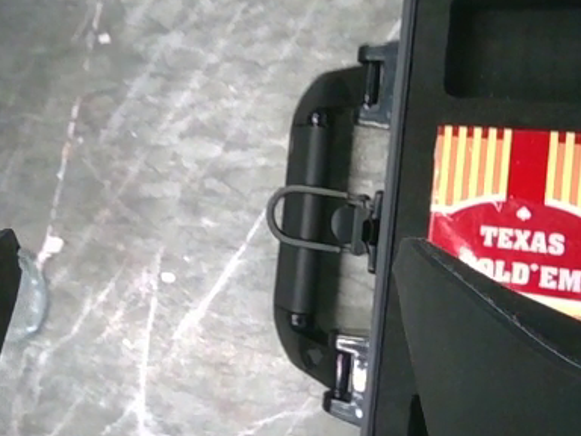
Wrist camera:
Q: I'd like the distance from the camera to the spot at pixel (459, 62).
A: 0.270 metres
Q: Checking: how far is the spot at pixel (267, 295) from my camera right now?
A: 0.342 metres
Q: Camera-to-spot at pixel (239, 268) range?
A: 0.346 metres
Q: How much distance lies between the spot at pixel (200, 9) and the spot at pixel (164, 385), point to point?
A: 0.206 metres
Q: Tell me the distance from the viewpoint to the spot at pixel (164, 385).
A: 0.362 metres
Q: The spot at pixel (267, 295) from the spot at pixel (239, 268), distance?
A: 0.020 metres
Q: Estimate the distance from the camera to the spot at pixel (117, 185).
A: 0.368 metres
